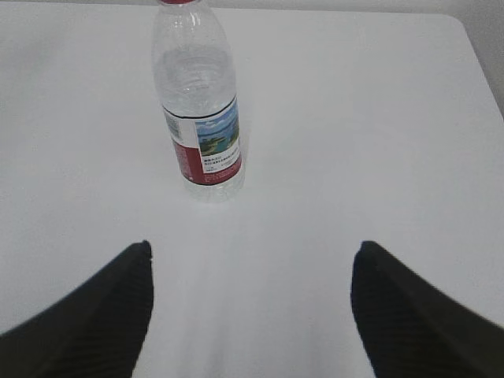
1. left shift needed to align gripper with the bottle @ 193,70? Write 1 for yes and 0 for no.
1
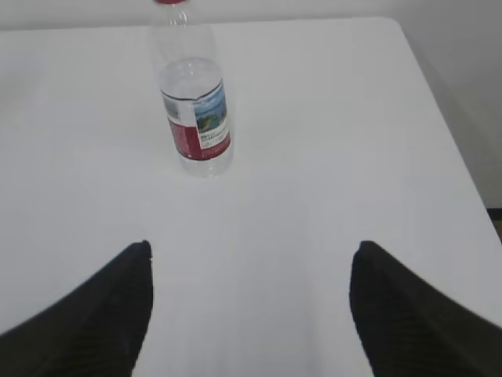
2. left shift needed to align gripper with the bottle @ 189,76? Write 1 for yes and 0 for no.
1
